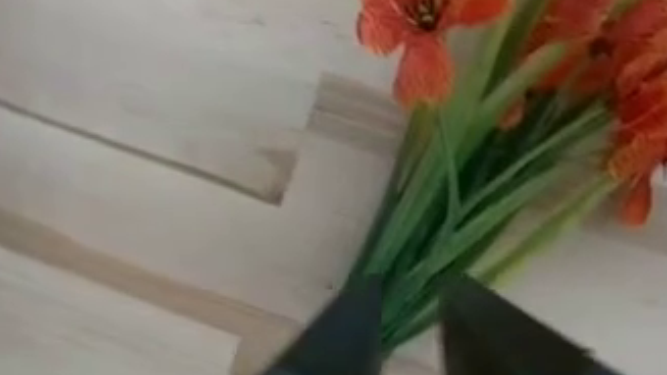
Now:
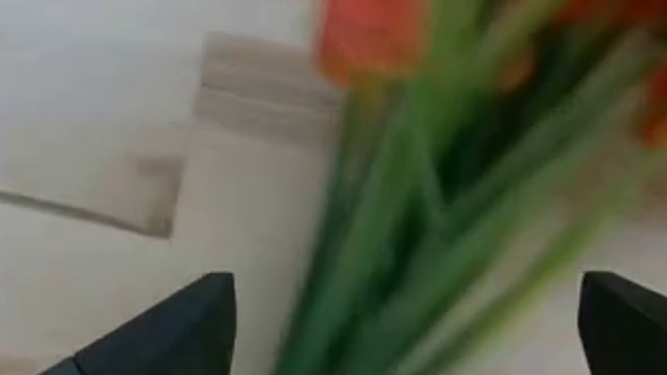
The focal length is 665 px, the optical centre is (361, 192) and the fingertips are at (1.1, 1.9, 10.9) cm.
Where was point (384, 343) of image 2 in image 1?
[412, 292]
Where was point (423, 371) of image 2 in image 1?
[433, 316]
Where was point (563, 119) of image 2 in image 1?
[542, 151]
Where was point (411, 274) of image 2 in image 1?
[435, 245]
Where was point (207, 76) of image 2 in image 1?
[318, 100]
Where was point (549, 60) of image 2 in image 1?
[537, 113]
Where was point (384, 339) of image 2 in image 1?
[412, 290]
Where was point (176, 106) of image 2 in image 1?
[297, 118]
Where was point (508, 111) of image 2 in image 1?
[509, 143]
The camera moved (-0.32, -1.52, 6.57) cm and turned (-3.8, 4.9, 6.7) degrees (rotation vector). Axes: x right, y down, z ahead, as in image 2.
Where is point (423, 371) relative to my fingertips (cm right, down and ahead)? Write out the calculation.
Same point in image 1: (433, 316)
Lens distortion: small
Corrected for the turn = (433, 316) rotated by (3.8, -4.9, -6.7) degrees = (387, 265)
Parallax in y = 265 - 371 = -106 px
Pixels from centre = 265 - 192 = 73 px
Depth = (focal length * move down - pixels from centre * move ahead) / parallax = (665 * (-1.52) - 73 * 6.57) / (-106) = (-1010.8 - 479.61) / (-106) = -1490.41 / (-106) = 14.1 cm
Right of the camera = (x - centre x) * depth / focal length = (423 - 361) * 14.1 / 665 = 1.3 cm
Down from the camera = (y - centre y) * depth / focal length = (371 - 192) * 14.1 / 665 = 3.8 cm
Offset = (right, down, depth) - fingertips = (1.3, 3.8, 14.1) - (1.1, 1.9, 10.9) = (0.2, 1.9, 3.2) cm
Would the fingertips close on that exact spot? no
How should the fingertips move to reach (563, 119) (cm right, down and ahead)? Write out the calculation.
Same point in image 1: (542, 151)
Lens distortion: small
Corrected for the turn = (542, 151) rotated by (3.8, -4.9, -6.7) degrees = (475, 90)
Parallax in x = 475 - 563 = -88 px
Pixels from centre = 475 - 361 = 114 px
Depth = (focal length * move right - pixels from centre * move ahead) / parallax = (665 * (-0.32) - 114 * 6.57) / (-88) = (-212.8 - 748.98) / (-88) = -961.78 / (-88) = 10.9 cm
Right of the camera = (x - centre x) * depth / focal length = (563 - 361) * 10.9 / 665 = 3.3 cm
Down from the camera = (y - centre y) * depth / focal length = (119 - 192) * 10.9 / 665 = -1.2 cm
Offset = (right, down, depth) - fingertips = (3.3, -1.2, 10.9) - (1.1, 1.9, 10.9) = (2.2, -3.1, 0.0) cm
Would the fingertips close on that exact spot? no
